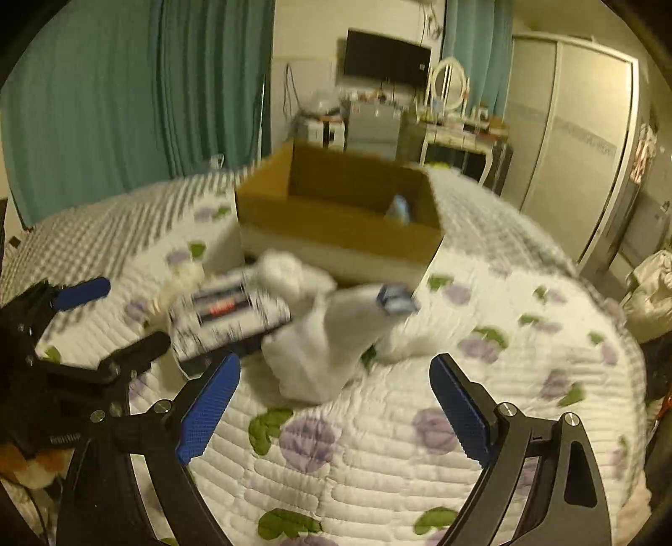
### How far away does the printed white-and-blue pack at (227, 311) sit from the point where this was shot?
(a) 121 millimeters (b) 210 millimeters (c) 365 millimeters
(b) 210 millimeters

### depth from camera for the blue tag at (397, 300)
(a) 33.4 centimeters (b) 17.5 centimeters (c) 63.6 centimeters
(b) 17.5 centimeters

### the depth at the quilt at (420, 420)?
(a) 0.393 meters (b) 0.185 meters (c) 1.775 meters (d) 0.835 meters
(b) 0.185 meters

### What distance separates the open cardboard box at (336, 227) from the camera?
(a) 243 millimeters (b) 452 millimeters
(a) 243 millimeters

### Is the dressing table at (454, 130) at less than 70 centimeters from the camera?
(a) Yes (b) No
(b) No

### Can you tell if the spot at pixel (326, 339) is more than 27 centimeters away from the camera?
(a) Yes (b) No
(b) No

